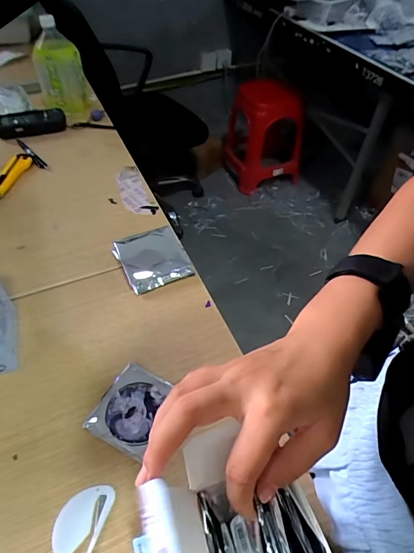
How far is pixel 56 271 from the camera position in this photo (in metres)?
0.598

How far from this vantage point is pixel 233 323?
140.5 cm

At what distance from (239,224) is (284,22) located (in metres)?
0.876

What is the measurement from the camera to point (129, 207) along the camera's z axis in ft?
2.306

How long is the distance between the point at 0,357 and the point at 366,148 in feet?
5.301

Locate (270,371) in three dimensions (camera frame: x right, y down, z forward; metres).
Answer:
(0.039, 0.057, 0.225)

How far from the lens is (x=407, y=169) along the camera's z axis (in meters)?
1.589

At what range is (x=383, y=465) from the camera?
0.905 ft

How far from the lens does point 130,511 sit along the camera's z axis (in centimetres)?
38.2

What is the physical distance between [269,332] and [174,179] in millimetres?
914

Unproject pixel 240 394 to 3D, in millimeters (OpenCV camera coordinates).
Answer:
(19, 68, 214)

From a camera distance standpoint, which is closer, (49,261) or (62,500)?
(62,500)

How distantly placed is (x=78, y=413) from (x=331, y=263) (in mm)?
1351

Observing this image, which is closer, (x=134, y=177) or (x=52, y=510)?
(x=52, y=510)

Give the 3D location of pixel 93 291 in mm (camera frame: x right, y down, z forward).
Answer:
(-174, 22, 573)

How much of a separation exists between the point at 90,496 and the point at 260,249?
1.395 m

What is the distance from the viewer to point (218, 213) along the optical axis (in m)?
1.839

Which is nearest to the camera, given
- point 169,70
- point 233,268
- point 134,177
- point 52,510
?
point 52,510

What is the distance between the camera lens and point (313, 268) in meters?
1.550

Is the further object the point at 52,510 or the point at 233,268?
the point at 233,268

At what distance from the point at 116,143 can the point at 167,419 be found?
2.562 feet

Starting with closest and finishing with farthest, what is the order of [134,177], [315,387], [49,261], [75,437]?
[315,387]
[75,437]
[49,261]
[134,177]

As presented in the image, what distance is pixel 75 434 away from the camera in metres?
0.433
